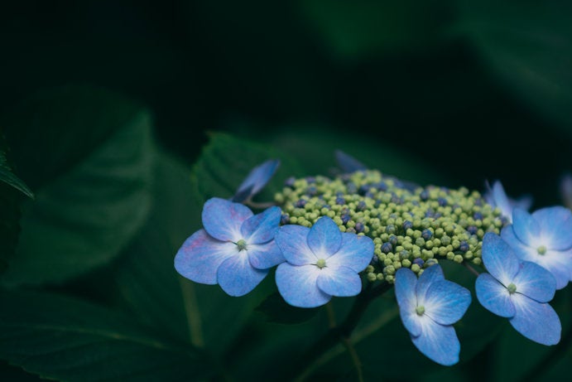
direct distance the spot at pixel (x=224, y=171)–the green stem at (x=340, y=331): 0.074 m
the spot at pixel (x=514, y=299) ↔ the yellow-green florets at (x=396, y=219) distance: 0.043 m
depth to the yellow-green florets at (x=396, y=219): 0.297 m
